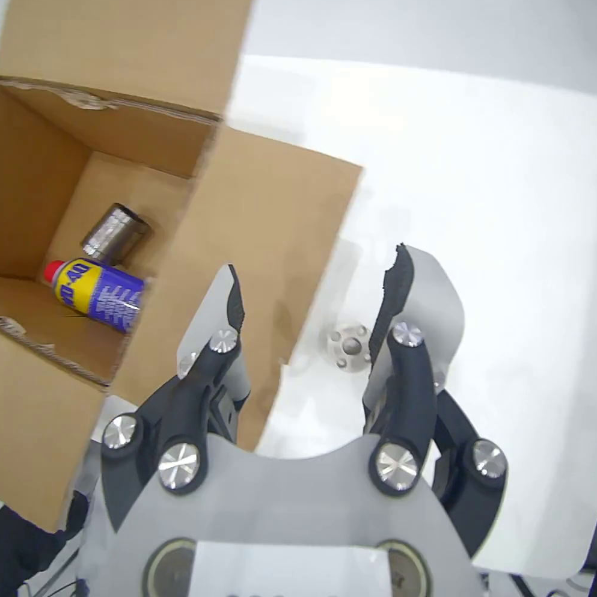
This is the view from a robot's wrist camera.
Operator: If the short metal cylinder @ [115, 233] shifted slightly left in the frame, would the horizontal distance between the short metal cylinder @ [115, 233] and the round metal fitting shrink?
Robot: no
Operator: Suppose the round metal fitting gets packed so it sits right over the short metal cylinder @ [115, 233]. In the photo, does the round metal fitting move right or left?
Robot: left
